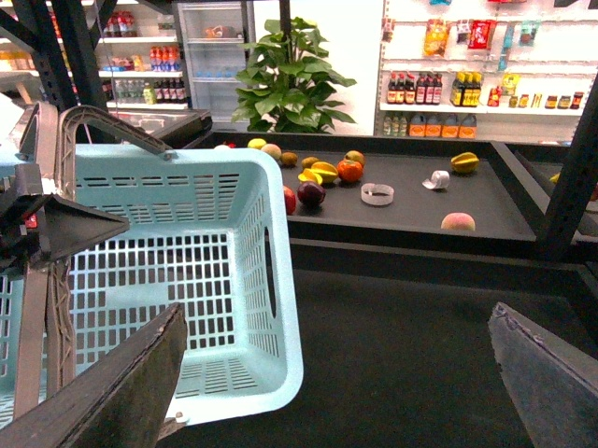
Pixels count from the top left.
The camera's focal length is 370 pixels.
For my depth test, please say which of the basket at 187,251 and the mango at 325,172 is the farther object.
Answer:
mango
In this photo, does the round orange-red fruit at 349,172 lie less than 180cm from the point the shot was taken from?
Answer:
Yes.
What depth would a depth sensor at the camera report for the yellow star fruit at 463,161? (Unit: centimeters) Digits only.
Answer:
130.7
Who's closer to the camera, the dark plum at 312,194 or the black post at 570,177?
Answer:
black post
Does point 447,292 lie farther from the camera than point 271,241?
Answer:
Yes.
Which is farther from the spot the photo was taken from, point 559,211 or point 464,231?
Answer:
point 464,231
